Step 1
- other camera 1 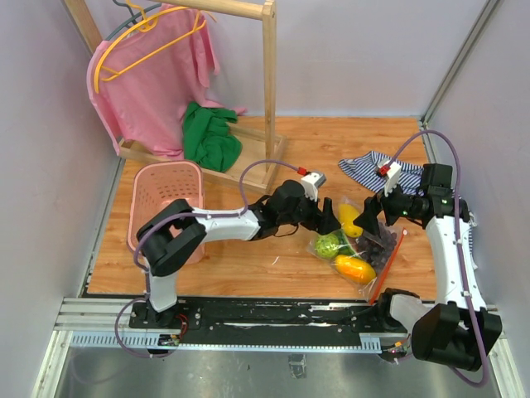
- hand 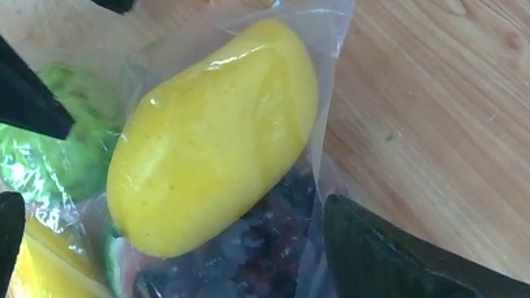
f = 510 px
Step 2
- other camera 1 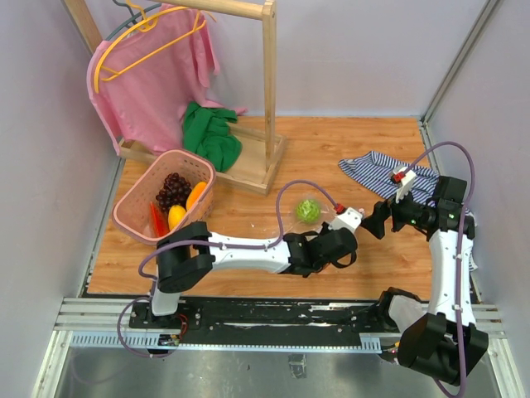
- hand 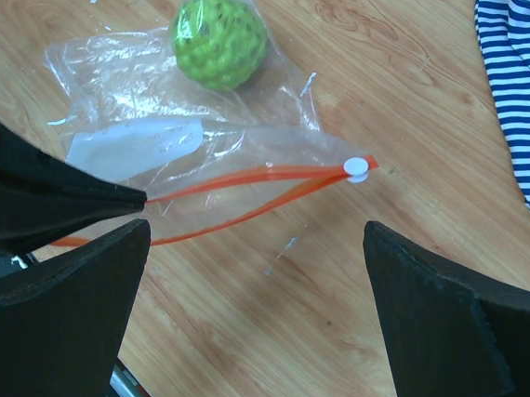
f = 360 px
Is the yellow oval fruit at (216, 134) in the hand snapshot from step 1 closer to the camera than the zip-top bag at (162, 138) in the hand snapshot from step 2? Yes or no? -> yes
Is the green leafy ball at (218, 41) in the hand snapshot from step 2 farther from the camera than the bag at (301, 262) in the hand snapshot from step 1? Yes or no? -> yes
